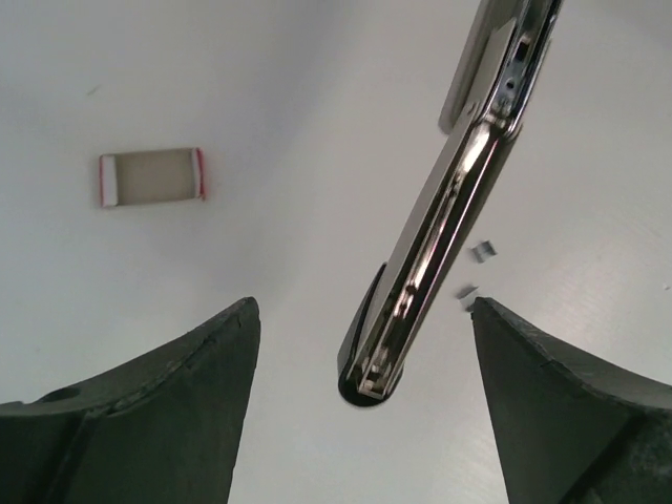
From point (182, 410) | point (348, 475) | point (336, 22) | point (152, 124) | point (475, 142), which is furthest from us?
point (336, 22)

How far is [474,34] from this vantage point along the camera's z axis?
20.9 centimetres

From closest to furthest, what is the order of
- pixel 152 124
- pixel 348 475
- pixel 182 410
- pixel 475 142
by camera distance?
pixel 182 410, pixel 475 142, pixel 348 475, pixel 152 124

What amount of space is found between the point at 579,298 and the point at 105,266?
352mm

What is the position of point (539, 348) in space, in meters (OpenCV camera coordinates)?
(0.044, 0.021, 0.094)

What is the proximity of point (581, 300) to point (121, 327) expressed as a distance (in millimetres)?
341

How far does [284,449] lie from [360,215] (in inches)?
6.87

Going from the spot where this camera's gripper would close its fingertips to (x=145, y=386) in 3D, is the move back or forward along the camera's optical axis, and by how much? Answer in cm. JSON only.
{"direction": "back", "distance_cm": 6.8}

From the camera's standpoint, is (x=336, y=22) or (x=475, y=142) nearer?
(x=475, y=142)

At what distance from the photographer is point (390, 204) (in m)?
0.345

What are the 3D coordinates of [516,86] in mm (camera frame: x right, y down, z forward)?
(74, -68, 181)

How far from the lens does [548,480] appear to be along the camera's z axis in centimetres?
8.4

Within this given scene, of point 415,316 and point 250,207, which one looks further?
point 250,207

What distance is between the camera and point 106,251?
325 mm

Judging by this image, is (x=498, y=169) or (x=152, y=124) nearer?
(x=498, y=169)

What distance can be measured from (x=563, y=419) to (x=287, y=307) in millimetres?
262

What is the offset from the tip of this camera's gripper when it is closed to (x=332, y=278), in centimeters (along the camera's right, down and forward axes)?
(-1.2, 0.1, 18.4)

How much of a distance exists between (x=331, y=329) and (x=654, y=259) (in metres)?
0.273

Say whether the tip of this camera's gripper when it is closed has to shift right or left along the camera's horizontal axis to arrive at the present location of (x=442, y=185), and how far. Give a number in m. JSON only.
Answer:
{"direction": "right", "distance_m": 0.035}

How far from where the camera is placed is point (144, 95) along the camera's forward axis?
0.345m

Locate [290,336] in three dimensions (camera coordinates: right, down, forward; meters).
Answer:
(-0.032, 0.060, 0.325)

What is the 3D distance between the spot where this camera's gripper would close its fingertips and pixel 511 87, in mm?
111

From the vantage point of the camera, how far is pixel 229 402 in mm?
119

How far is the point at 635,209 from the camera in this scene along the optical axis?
0.359m

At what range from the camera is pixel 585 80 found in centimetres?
37.5

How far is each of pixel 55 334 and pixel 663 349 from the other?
0.452 m

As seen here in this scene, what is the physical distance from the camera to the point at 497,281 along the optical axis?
1.120ft
